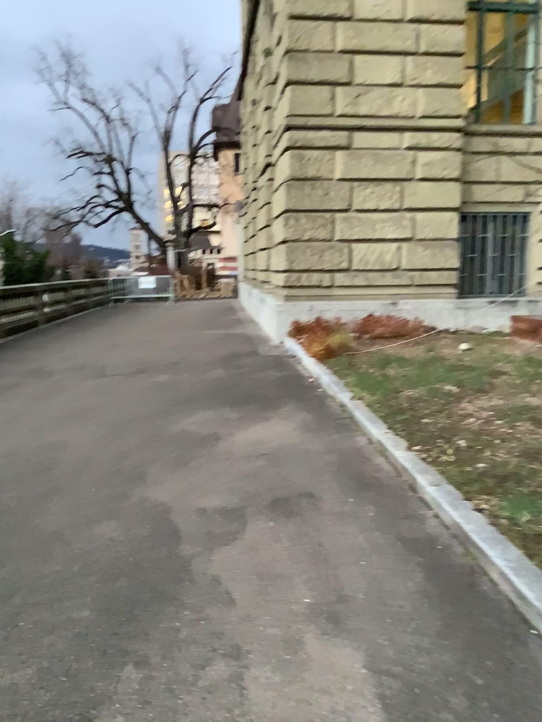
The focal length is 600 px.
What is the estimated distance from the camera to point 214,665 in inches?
84.6

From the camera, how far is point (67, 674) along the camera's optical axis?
211 cm

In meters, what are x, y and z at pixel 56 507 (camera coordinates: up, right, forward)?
(-0.90, -1.24, 3.48)

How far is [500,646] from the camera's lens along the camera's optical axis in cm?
223

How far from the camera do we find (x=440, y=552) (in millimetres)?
2924

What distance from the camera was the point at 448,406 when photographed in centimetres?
493

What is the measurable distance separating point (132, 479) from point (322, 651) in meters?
2.02

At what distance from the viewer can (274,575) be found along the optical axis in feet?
8.93

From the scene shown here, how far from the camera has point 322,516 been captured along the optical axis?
3320 millimetres

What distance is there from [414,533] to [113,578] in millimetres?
1528

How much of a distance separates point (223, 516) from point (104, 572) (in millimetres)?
772

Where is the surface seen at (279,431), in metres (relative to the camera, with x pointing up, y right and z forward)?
(-0.63, 0.08, 4.81)

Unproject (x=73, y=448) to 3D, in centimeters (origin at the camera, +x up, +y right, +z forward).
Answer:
(-72, -148, 451)

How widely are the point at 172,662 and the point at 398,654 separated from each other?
0.82m

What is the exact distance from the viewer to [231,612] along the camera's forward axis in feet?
8.05

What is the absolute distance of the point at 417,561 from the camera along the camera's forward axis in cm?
284
